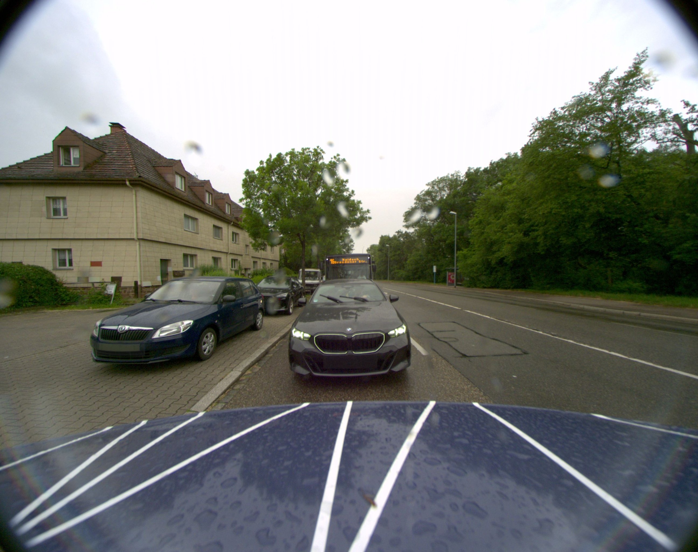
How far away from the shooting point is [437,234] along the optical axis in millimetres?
47908

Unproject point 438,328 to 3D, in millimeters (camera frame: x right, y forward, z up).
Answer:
(2692, 7458, -1510)

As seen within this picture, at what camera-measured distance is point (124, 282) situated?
42.4 ft

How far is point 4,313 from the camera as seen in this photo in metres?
9.59

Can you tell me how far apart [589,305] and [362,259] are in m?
12.4

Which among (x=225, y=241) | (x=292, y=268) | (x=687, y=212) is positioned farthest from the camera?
(x=292, y=268)

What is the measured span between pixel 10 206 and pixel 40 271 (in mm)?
4896

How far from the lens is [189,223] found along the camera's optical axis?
1722cm

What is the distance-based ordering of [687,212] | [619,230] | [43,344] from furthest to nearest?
[619,230] > [687,212] > [43,344]

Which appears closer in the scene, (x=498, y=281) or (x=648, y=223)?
(x=648, y=223)

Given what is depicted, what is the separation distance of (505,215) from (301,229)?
1953 cm

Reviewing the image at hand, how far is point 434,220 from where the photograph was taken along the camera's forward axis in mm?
51880

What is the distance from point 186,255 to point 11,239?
7.43 metres

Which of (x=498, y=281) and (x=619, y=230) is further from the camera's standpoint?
(x=498, y=281)

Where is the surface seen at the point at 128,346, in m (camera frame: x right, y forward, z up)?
(-3.14, 3.47, -0.96)

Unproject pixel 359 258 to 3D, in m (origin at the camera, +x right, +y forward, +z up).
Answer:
(0.48, 12.80, 1.06)

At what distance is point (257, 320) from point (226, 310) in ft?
6.36

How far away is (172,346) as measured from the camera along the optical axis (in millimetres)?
3731

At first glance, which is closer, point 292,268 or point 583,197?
point 583,197

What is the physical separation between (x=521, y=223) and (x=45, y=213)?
3329cm

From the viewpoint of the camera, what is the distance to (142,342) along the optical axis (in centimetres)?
352

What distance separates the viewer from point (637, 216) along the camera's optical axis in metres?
13.7

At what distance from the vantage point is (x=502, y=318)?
8.97 metres
